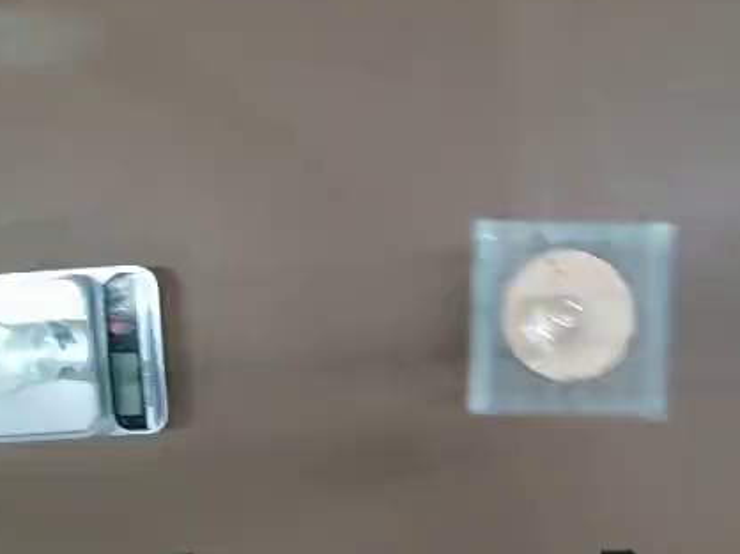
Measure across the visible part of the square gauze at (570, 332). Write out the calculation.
Real span ≈ 12.8 cm
Endpoints: (568, 416), (574, 219)
Apparent span = sqrt((574 - 568)^2 + (416 - 219)^2) = 197 px
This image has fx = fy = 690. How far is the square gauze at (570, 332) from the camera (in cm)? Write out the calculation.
Distance = focal length * real span / apparent span = 690 * 12.8 / 197 = 44.8 cm
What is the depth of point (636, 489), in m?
0.568
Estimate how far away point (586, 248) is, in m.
0.442
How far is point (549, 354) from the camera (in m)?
0.435
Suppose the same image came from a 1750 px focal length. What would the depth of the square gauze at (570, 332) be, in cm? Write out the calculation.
Distance = focal length * real span / apparent span = 1750 * 12.8 / 197 = 113.7 cm
